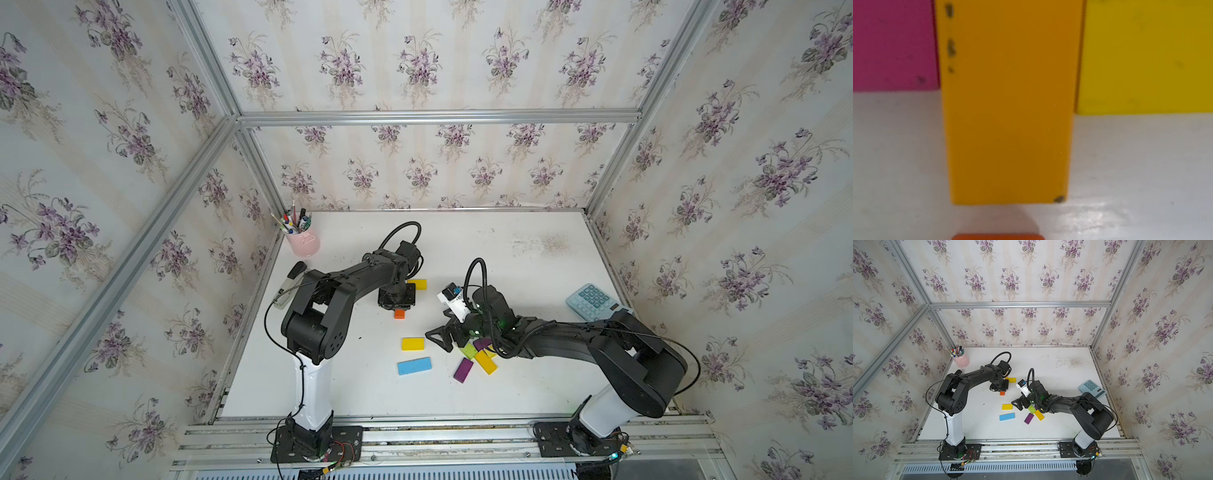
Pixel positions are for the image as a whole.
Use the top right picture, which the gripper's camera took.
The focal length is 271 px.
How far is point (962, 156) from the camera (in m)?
0.062
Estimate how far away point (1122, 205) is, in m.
0.085
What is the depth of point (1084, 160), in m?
0.080
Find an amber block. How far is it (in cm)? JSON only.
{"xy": [1009, 61], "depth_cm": 5.6}
